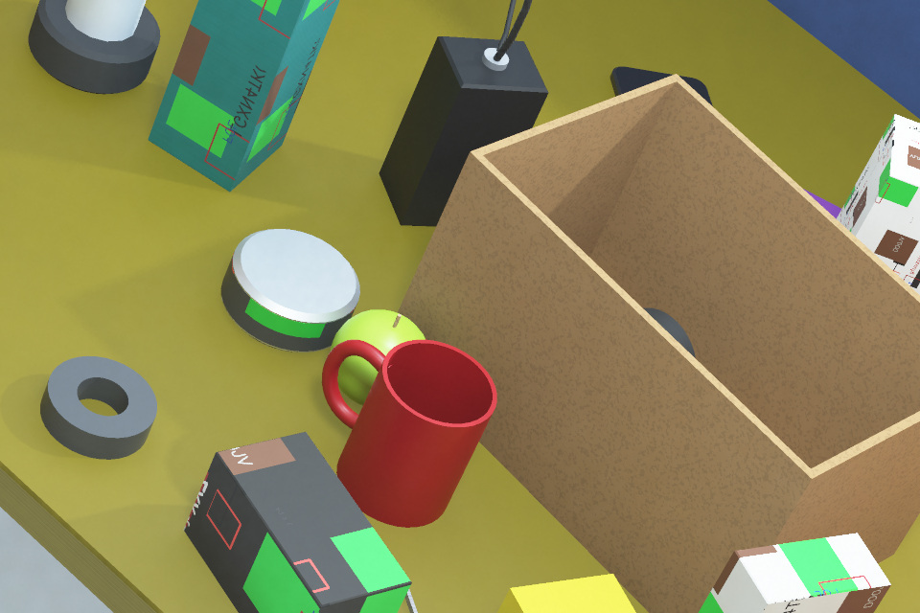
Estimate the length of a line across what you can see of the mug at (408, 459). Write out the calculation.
True span ≈ 11.5 cm
Opposite edges: (407, 527), (410, 340)
Apparent span = √((410 − 407)² + (527 − 340)²) = 187 px
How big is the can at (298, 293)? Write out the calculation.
True span ≈ 8.3 cm
Opposite edges: (229, 266), (351, 315)
Apparent span = √((351 − 229)² + (315 − 266)²) = 131 px
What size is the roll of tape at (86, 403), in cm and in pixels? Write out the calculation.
True span ≈ 6.7 cm
Opposite edges: (46, 387), (150, 428)
Apparent span = √((150 − 46)² + (428 − 387)²) = 112 px
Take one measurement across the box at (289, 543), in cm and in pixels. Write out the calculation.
True span ≈ 9.3 cm
Opposite edges: (224, 590), (353, 499)
Apparent span = √((353 − 224)² + (590 − 499)²) = 158 px
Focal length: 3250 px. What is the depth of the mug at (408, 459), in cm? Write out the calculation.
Depth = focal length × true span ÷ apparent span = 3250 × 11.5 ÷ 187 = 199.9 cm
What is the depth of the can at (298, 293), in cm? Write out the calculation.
Depth = focal length × true span ÷ apparent span = 3250 × 8.3 ÷ 131 = 205.9 cm
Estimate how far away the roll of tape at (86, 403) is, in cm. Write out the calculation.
Depth = focal length × true span ÷ apparent span = 3250 × 6.7 ÷ 112 = 194.4 cm
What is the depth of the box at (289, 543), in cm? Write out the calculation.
Depth = focal length × true span ÷ apparent span = 3250 × 9.3 ÷ 158 = 191.3 cm
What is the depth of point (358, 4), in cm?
236.1
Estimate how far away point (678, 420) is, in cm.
193.7
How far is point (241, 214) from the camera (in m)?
2.147
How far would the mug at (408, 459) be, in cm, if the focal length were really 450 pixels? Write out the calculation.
Depth = focal length × true span ÷ apparent span = 450 × 11.5 ÷ 187 = 27.7 cm
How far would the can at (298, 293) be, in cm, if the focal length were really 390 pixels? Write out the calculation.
Depth = focal length × true span ÷ apparent span = 390 × 8.3 ÷ 131 = 24.7 cm
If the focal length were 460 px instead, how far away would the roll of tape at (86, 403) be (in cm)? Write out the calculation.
Depth = focal length × true span ÷ apparent span = 460 × 6.7 ÷ 112 = 27.5 cm
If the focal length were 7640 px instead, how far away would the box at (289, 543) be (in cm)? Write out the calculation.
Depth = focal length × true span ÷ apparent span = 7640 × 9.3 ÷ 158 = 449.7 cm
